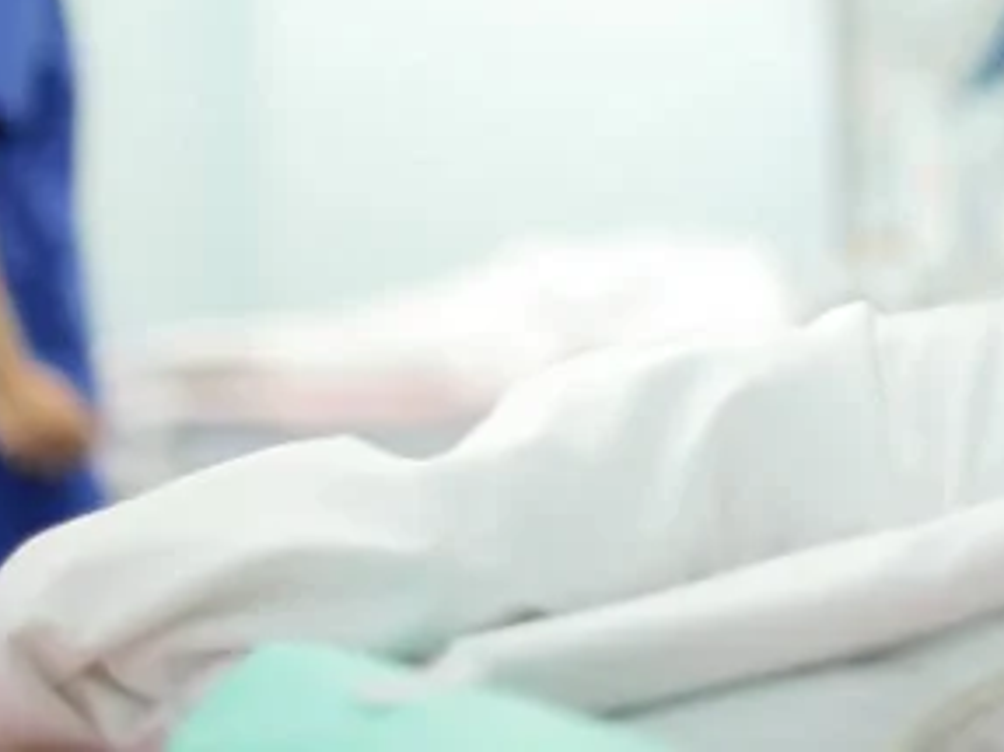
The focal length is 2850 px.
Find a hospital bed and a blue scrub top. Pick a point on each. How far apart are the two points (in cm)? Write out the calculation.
Hospital bed: at (421, 351), depth ≈ 411.5 cm
Blue scrub top: at (22, 141), depth ≈ 321.3 cm
Offset in the image plane ≈ 46.6 cm
Depth offset = 411.5 − 321.3 = 90.2 cm
Straight-line distance = √(offset in the image plane² + depth offset²) = √(46.6² + 90.2²) = 101.5 cm
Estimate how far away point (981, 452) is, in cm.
192.9
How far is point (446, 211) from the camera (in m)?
5.431
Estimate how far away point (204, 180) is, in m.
5.517
